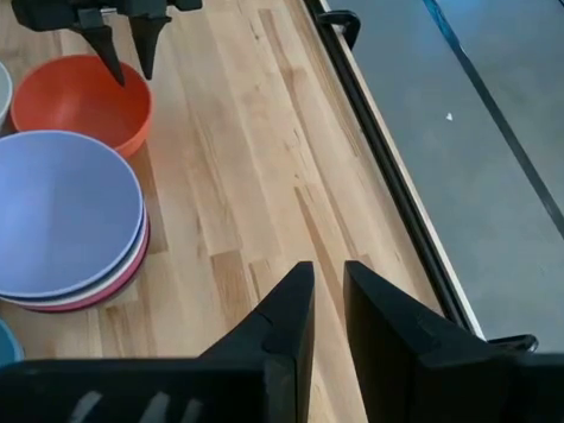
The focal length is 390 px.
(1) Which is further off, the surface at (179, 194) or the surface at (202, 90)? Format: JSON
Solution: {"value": "surface at (202, 90)"}
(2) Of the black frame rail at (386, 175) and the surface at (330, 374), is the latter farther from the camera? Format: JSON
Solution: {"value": false}
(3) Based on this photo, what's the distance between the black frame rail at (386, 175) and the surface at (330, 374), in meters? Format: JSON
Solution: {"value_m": 0.297}
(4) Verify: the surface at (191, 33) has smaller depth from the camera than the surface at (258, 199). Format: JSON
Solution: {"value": false}
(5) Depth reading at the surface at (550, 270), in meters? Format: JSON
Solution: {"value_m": 1.683}
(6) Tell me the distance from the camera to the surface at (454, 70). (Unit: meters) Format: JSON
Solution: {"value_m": 2.123}
